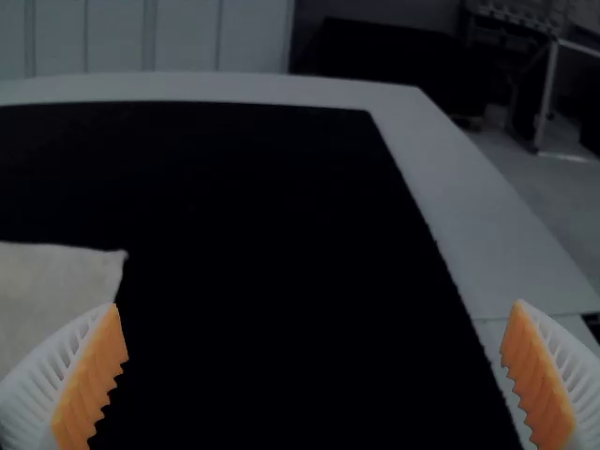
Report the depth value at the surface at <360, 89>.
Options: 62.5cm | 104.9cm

104.9cm

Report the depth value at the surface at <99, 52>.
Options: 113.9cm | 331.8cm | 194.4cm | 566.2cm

331.8cm

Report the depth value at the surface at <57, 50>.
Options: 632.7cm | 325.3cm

325.3cm

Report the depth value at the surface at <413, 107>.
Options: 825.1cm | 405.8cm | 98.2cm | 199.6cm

98.2cm

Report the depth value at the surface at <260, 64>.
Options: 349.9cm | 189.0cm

349.9cm

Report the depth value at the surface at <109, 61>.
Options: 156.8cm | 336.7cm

336.7cm

